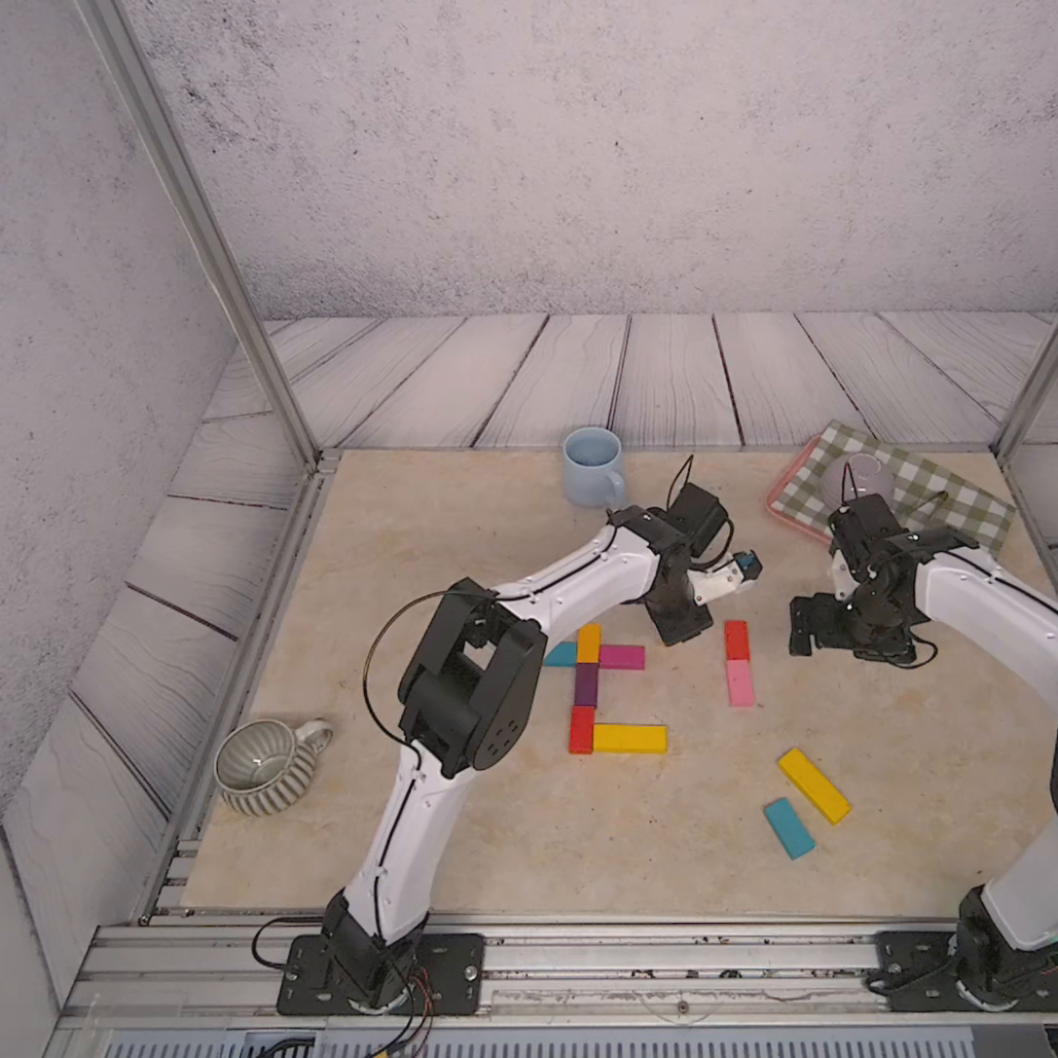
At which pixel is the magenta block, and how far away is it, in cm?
(614, 657), 98.4 cm
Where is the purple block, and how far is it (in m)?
(586, 674), 0.962 m
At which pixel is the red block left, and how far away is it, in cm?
(581, 718), 93.7 cm
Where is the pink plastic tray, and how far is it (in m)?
(799, 464), 1.207 m
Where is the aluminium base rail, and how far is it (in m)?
(535, 972), 0.759 m
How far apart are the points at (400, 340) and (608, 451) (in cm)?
35.7
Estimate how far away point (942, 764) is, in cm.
89.1
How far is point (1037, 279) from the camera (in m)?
1.036
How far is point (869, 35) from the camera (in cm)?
81.0
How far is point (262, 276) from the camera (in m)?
1.028
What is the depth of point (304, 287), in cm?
104.5
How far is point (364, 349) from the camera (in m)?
1.127
